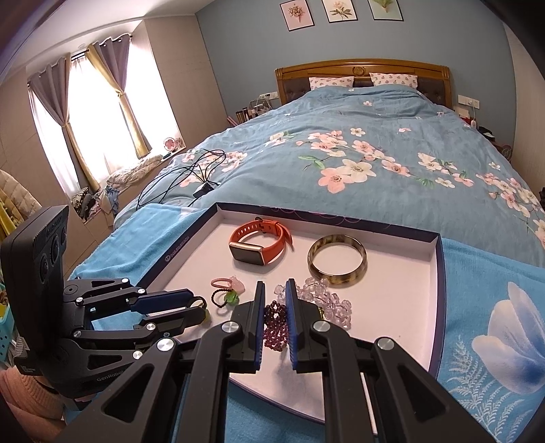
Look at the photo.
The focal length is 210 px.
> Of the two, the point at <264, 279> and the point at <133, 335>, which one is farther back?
The point at <264, 279>.
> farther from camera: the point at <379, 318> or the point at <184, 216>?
The point at <184, 216>.
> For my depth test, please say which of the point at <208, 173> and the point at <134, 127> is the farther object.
The point at <134, 127>.
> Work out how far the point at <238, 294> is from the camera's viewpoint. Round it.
20 cm.
